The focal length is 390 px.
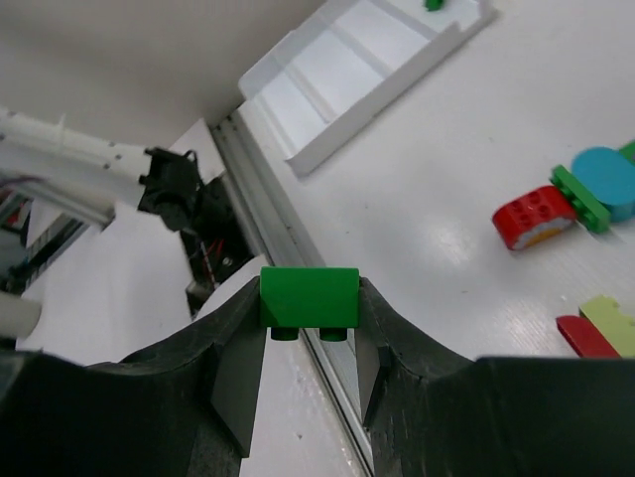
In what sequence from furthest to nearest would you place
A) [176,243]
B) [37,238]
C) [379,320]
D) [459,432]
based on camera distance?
[37,238]
[176,243]
[379,320]
[459,432]

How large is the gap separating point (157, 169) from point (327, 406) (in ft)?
1.153

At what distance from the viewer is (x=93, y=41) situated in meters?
0.628

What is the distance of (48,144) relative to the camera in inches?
16.78

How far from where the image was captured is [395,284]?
0.420 meters

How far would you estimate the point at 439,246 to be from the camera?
16.20 inches

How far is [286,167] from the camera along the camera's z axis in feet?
1.949

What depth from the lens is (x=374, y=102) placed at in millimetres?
521

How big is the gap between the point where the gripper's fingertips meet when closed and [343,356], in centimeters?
29.8

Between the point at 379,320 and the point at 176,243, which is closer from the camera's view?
the point at 379,320

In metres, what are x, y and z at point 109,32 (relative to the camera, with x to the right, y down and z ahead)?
(-0.354, -0.332, 0.628)

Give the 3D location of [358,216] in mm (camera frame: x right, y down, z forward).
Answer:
(40, -24, 484)

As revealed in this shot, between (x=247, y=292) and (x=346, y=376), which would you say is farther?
(x=346, y=376)

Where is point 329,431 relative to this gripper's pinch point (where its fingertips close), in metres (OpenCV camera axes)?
(0.009, 0.174, 0.234)

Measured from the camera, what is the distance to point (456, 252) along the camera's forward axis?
39.8cm

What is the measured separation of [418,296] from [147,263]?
1.631 ft

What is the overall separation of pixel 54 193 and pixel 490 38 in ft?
2.602

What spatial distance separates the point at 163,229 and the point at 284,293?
63.8cm

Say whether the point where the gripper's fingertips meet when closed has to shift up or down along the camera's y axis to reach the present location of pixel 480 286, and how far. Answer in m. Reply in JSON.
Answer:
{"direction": "down", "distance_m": 0.030}

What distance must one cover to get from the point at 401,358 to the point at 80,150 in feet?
1.609

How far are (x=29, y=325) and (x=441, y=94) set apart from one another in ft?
2.928

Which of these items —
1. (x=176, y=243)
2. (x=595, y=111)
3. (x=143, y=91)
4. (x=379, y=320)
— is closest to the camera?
(x=379, y=320)

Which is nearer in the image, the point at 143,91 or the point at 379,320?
the point at 379,320

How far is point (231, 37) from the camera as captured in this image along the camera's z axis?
2.323 feet

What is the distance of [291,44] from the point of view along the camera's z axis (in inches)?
27.08

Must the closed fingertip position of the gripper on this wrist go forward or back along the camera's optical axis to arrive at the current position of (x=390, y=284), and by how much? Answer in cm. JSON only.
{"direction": "forward", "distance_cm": 27.3}

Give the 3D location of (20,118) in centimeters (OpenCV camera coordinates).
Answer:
(-33.3, -12.7, 41.9)
